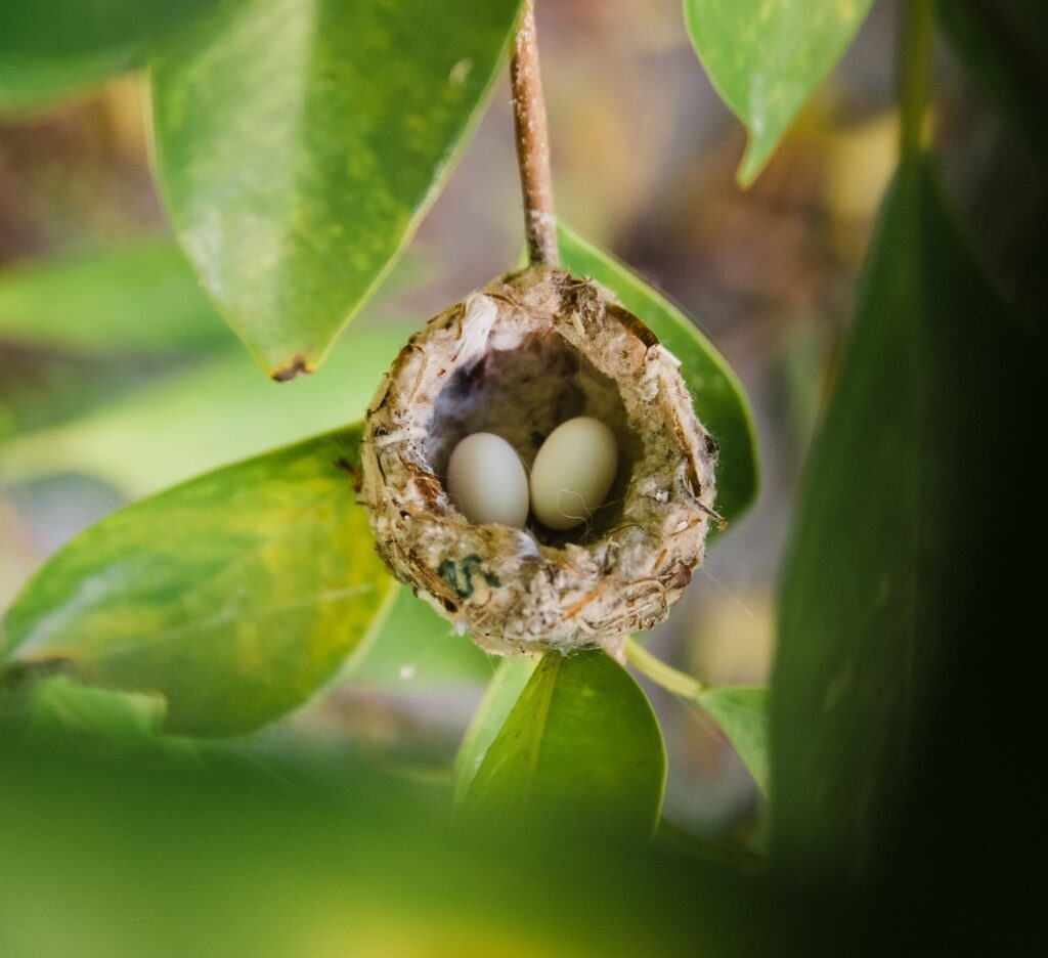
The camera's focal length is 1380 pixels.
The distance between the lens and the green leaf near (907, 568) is 5 inches.
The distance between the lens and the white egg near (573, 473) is 6 inches.
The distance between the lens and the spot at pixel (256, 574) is 6 inches.
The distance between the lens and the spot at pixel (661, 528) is 5 inches.
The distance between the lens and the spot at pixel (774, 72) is 5 inches.
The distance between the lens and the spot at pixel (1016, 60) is 6 inches.
